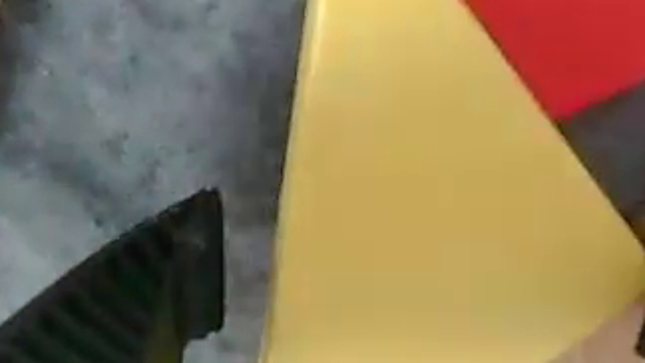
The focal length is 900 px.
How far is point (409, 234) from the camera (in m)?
0.114
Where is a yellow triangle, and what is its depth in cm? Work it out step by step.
Location: (452, 250)
Endpoints: (283, 198), (640, 247)
Apparent size = √((640 − 283)² + (247 − 198)²) = 360 px
Physical size ≈ 4.7 cm
Distance from the camera = focal length × physical size ÷ apparent size = 900 × 4.7 ÷ 360 = 11.8 cm
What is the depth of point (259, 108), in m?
0.122
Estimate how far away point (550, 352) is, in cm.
11.9
